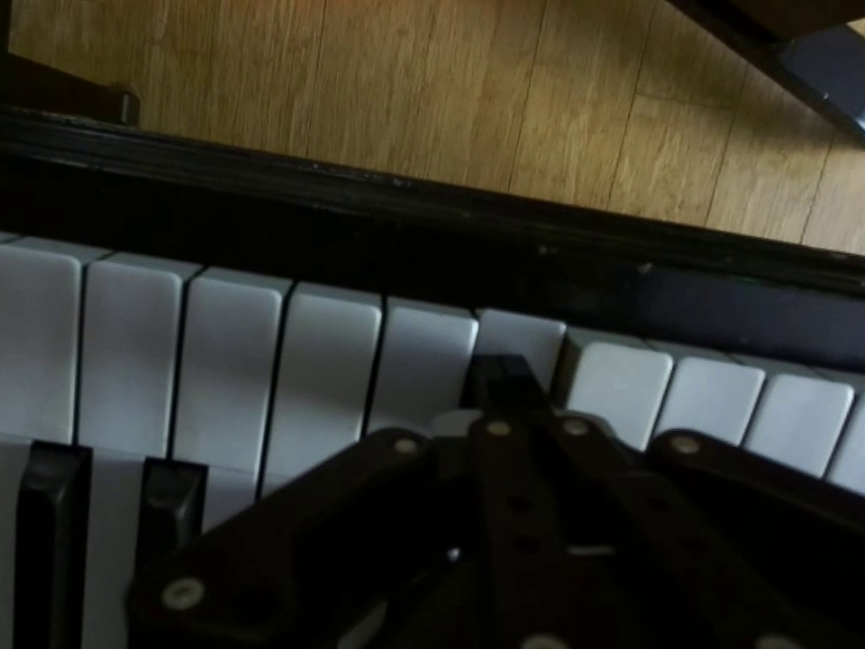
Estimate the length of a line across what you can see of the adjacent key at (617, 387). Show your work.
Physical size ≈ 2.5 cm
Opposite edges: (563, 369), (661, 402)
Size in the image = √((661 - 563)² + (402 - 369)²) = 103 px
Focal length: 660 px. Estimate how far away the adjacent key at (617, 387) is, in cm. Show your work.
Distance = focal length × physical size / size in the image = 660 × 2.5 / 103 = 16.0 cm
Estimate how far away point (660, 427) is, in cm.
16.3
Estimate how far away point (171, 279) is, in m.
0.153
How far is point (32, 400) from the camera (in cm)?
16.1
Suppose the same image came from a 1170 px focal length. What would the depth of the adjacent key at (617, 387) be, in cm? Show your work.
Distance = focal length × physical size / size in the image = 1170 × 2.5 / 103 = 28.4 cm
